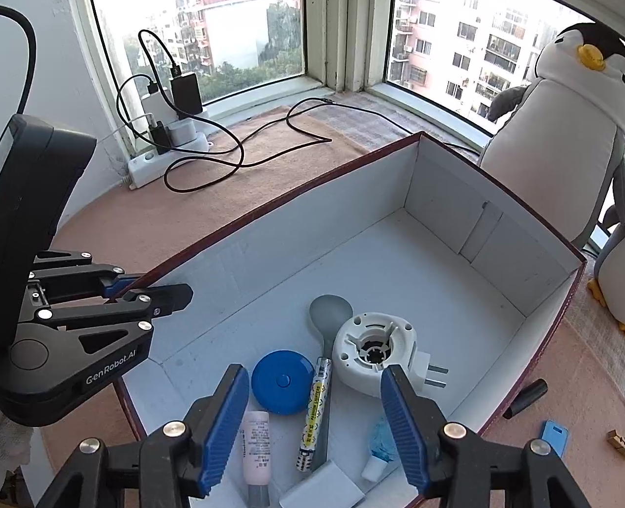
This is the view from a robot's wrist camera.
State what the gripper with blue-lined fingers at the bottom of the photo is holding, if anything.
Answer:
nothing
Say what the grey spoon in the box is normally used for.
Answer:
eating or stirring food
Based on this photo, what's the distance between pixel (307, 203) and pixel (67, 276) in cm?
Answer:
17.1
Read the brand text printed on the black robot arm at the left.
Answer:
GenrobotAI
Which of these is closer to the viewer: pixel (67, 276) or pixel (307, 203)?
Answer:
pixel (67, 276)
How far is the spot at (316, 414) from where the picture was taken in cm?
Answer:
19.1
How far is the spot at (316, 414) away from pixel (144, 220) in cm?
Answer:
30.7
